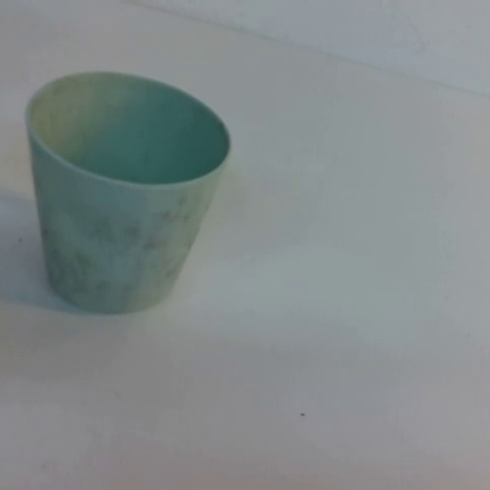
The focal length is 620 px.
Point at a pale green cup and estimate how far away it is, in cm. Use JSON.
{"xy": [119, 195], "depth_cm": 22.6}
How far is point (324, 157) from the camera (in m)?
0.451
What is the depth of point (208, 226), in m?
0.358
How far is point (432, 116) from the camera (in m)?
0.554
